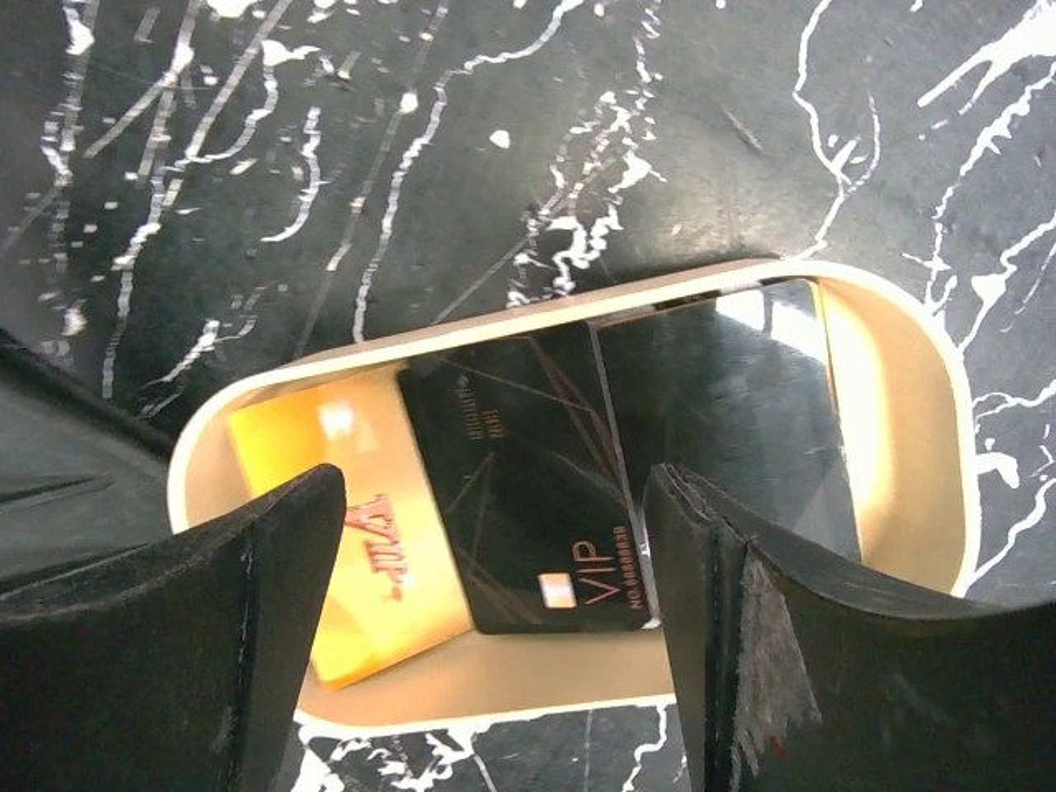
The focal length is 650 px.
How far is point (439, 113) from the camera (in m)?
0.174
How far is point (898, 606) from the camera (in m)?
0.065
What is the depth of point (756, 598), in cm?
8.5
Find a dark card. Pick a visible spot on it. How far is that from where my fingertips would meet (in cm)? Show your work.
Where the fingertips would meet: at (493, 475), depth ≈ 14.9 cm
Dark card: at (507, 411), depth ≈ 17.0 cm
Ahead = object depth - fingertip depth = 17.0 - 14.9 = 2.1 cm
Right of the fingertips ≈ 0.2 cm
Down from the fingertips ≈ -1.4 cm
Straight-line distance = √(ahead² + right² + down²) = √(2.1² + 0.2² + (-1.4)²) = 2.5 cm
